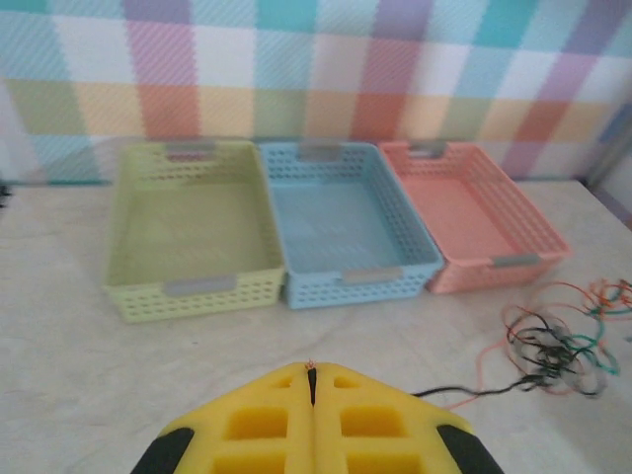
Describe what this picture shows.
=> A yellow gripper holds the end of a dark wire from a tangle of colored wires, with green, blue and pink baskets in a row on a pale surface in front of a checked backdrop.
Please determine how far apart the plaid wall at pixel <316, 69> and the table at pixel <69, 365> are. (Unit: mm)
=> 529
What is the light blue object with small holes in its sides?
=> A plastic basket
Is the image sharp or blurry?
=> Somewhat blurry
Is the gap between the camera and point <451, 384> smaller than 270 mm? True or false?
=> false
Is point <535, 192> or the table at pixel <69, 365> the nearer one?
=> table at pixel <69, 365>
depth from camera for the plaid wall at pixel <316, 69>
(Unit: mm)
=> 612
